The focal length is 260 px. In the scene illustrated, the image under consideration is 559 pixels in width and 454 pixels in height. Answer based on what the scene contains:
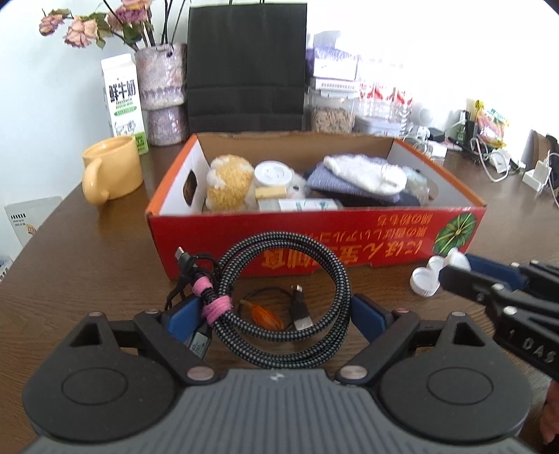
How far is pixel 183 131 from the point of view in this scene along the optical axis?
557 mm

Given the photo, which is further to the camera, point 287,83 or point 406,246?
point 287,83

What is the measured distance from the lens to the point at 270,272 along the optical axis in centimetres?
22.6

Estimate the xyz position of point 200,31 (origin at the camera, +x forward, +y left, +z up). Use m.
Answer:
(0.409, 0.161, 0.422)

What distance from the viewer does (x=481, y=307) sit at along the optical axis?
196 millimetres

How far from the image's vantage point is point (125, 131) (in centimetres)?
45.9

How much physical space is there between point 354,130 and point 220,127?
0.318 m

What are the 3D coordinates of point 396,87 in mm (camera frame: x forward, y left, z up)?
(567, -315, 389)

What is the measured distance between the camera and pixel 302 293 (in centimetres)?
20.8

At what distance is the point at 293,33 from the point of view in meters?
0.422

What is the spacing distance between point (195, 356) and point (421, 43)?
85.1cm

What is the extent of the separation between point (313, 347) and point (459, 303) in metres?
0.176

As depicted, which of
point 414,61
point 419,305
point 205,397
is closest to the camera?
point 205,397

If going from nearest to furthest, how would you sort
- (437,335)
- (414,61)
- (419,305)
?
(437,335) < (419,305) < (414,61)

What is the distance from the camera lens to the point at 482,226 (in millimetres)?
315

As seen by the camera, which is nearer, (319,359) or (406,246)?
(319,359)

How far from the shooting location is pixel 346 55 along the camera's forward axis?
1.455ft

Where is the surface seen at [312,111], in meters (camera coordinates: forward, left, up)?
(0.544, -0.078, 0.275)

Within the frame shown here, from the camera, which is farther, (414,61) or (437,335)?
(414,61)

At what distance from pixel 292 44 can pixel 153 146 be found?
15.49 inches

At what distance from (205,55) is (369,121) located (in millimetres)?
395

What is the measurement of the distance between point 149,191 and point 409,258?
1.189 ft

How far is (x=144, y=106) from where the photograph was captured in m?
0.475
